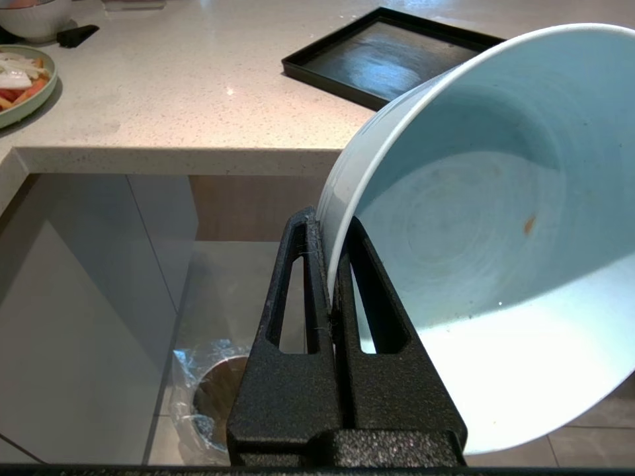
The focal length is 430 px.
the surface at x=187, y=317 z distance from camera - 1253 millimetres
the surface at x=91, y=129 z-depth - 478 millimetres
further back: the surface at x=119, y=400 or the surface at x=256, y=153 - The surface at x=119, y=400
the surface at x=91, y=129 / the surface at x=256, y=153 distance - 194 millimetres
